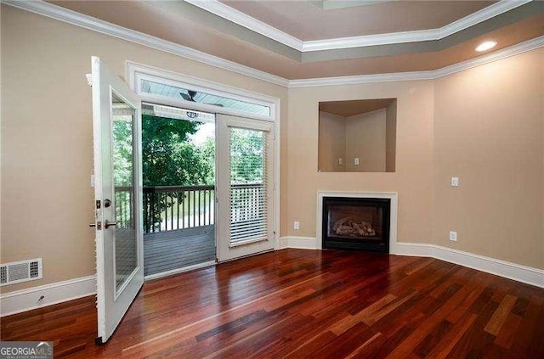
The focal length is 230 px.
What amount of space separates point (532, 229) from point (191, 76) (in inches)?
166

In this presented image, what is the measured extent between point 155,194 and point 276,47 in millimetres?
3578

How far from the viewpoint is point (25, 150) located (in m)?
2.00

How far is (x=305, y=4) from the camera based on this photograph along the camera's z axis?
89.5 inches

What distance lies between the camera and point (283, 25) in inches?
102

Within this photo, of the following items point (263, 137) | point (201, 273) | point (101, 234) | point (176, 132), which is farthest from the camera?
point (176, 132)

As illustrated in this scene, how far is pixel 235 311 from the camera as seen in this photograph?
6.80 ft

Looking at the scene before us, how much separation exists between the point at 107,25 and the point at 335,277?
11.6 feet

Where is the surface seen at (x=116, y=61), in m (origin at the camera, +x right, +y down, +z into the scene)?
(-1.57, -1.19, 2.36)

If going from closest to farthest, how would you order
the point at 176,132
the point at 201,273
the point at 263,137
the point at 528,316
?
1. the point at 528,316
2. the point at 201,273
3. the point at 263,137
4. the point at 176,132

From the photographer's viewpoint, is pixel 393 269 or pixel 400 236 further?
pixel 400 236

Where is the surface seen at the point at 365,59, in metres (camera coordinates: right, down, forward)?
(1.16, -1.50, 2.93)

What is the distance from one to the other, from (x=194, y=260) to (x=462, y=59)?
4376 mm

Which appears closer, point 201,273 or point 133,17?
point 133,17

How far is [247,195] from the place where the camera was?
3.37 meters

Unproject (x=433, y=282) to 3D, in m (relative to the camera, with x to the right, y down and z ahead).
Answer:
(1.79, 1.15, 2.61)

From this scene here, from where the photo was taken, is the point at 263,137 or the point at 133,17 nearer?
the point at 133,17

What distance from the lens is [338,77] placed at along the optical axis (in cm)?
354

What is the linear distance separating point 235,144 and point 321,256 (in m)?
2.01

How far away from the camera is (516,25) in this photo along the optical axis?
2.20m

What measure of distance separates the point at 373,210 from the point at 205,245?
284 centimetres

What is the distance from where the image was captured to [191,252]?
366cm

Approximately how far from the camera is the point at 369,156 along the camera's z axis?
167 inches
